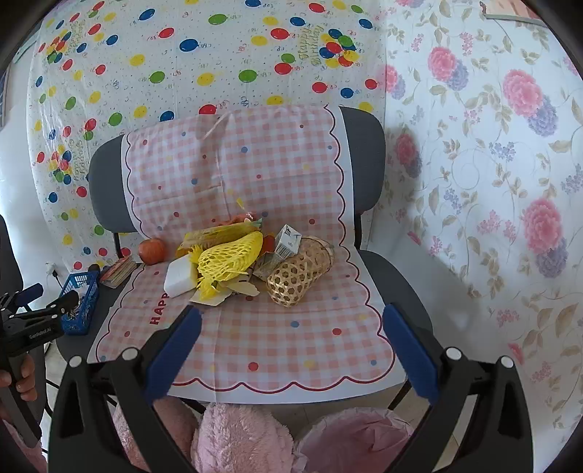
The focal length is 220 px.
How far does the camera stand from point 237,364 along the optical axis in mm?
301

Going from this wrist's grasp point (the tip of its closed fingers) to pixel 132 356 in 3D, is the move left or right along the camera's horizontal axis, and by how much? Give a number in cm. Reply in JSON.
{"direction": "left", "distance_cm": 6.0}

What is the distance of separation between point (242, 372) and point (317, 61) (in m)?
0.801

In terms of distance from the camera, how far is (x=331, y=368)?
0.298m

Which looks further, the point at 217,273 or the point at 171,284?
the point at 171,284

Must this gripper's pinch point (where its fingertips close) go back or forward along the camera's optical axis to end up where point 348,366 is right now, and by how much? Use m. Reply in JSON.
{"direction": "forward", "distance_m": 0.167}

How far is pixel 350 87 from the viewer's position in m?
0.580

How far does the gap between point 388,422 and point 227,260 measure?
1.580ft

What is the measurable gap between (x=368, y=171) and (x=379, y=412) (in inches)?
21.86

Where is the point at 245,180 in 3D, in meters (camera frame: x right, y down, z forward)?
(-0.101, -0.148, 0.490)

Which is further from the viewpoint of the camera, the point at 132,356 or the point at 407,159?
the point at 407,159

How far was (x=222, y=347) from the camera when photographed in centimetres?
32.1

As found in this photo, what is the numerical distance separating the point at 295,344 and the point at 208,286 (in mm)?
188

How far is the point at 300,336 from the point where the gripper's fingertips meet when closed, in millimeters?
249

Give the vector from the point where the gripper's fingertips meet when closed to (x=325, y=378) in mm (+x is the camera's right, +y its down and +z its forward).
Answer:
(51, 159, 156)

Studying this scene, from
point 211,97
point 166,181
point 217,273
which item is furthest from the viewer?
point 211,97

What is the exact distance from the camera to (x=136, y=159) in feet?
1.468

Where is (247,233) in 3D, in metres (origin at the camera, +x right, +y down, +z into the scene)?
(-0.091, -0.027, 0.473)

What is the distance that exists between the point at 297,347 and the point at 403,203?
0.601 meters

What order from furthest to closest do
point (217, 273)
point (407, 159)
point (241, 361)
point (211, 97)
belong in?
point (407, 159) → point (211, 97) → point (217, 273) → point (241, 361)

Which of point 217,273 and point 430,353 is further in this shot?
point 217,273

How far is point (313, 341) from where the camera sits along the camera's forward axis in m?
0.341

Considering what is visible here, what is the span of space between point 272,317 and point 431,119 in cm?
65.4

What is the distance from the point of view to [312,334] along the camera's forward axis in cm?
35.2

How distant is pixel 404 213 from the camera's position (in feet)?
2.287

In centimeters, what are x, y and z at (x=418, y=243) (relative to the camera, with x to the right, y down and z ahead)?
(41.6, -0.8, 64.9)

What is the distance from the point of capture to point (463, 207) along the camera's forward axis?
44.4cm
